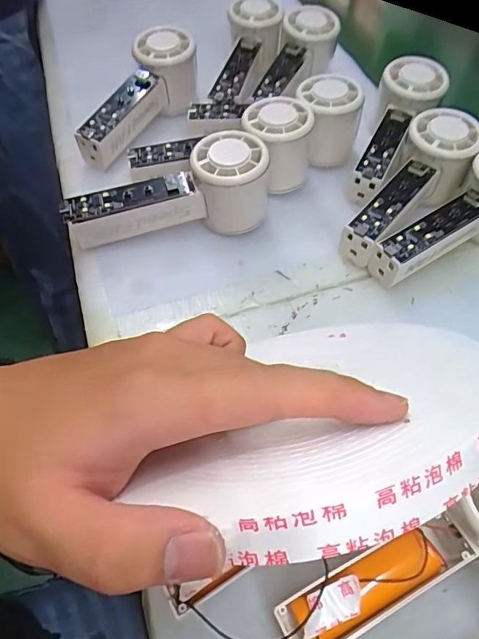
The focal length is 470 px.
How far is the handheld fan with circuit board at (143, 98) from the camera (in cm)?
43.8
